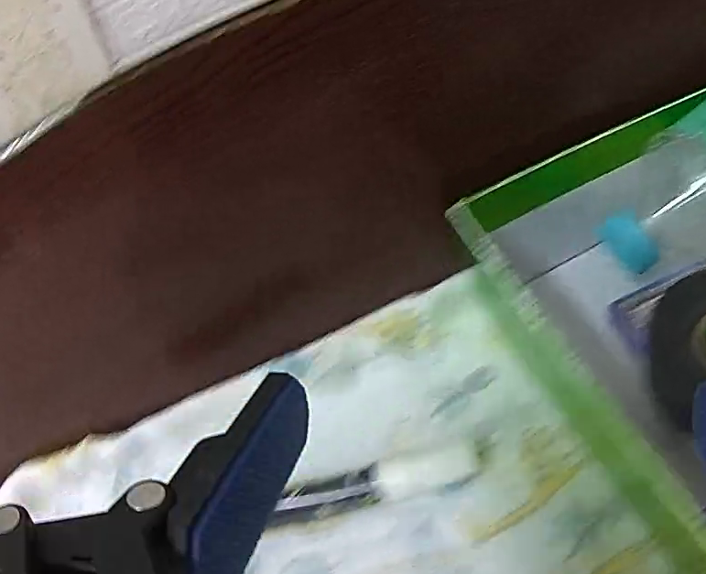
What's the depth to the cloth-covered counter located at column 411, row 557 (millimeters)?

207 millimeters

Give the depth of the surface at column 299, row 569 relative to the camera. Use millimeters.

219 millimeters

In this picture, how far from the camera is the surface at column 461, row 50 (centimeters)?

19.3 centimeters

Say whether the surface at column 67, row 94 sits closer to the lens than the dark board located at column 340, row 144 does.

Nope

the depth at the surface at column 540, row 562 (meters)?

0.187 meters

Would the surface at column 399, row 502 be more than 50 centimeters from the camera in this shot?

Nope

